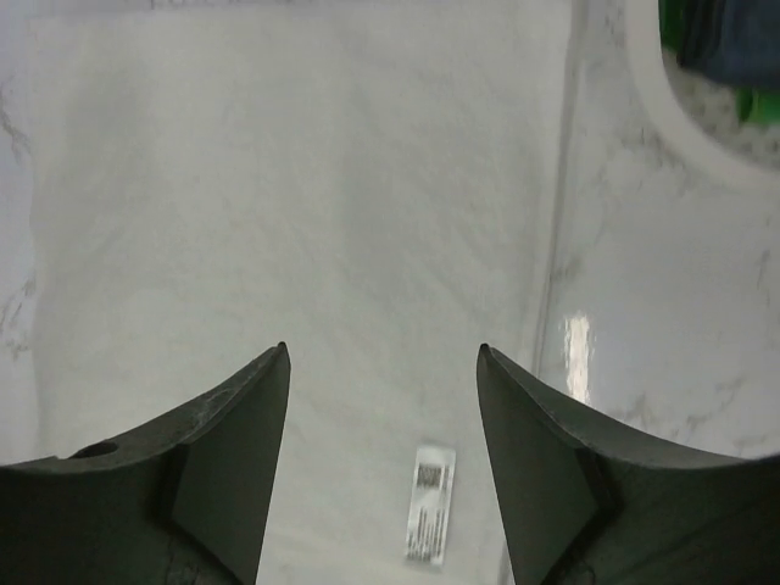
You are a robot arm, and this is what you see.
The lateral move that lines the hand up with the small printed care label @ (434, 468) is 33 mm to the right.
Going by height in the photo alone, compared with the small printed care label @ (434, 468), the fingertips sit higher.
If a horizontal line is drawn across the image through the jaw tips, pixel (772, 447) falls below it.
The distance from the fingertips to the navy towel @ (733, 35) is 230 mm.
